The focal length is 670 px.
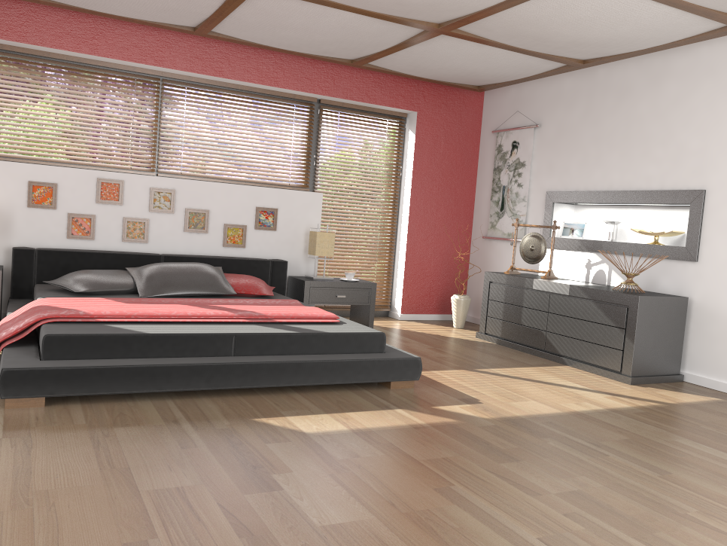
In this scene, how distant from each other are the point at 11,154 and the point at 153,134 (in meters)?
1.10

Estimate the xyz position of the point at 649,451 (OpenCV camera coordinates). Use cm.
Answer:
(132, 82, 307)

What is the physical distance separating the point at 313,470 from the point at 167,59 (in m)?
4.18

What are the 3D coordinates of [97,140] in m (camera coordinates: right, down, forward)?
(-2.22, -1.10, 5.58)

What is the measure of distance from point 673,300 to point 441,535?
10.8 feet

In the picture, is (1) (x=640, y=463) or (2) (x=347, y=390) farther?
(2) (x=347, y=390)

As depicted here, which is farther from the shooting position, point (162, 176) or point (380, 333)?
point (162, 176)

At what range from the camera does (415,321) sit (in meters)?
6.81

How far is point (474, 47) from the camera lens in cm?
514

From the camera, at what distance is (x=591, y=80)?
18.7 feet

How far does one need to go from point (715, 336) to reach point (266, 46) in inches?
162

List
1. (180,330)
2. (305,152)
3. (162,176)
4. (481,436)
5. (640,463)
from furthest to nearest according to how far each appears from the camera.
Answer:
(305,152) → (162,176) → (180,330) → (481,436) → (640,463)

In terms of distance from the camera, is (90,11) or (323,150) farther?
(323,150)

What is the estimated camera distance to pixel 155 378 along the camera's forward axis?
127 inches

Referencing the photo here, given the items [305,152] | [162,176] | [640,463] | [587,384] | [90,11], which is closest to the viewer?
[640,463]

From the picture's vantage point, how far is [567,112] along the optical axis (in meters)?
5.93

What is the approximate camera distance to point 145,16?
4.97 meters

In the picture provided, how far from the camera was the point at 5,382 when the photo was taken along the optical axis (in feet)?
9.63

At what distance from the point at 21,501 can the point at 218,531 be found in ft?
2.10

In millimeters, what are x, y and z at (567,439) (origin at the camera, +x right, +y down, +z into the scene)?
(966, 789, 3161)

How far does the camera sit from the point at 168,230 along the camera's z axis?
5.59 m

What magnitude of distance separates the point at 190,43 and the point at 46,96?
1225 mm

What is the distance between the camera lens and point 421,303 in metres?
6.92
